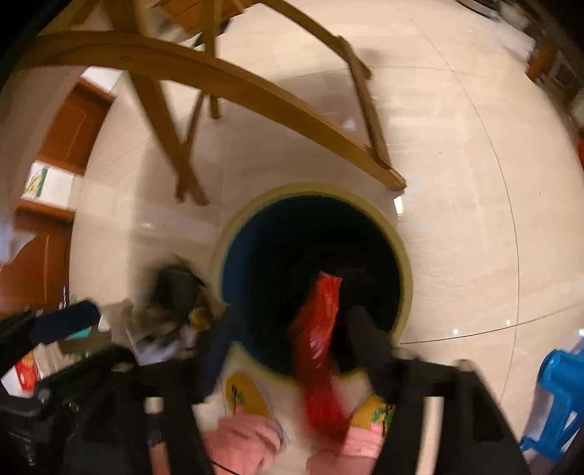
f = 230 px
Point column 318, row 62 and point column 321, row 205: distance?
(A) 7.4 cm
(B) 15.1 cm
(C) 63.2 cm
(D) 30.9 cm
C
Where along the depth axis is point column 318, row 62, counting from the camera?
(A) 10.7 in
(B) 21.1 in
B
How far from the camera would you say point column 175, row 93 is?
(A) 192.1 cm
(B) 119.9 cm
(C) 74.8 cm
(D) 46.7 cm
C
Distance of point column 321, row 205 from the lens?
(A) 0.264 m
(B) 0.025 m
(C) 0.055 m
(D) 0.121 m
A
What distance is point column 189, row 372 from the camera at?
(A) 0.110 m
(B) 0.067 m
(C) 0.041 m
B
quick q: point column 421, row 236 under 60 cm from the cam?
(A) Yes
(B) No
A
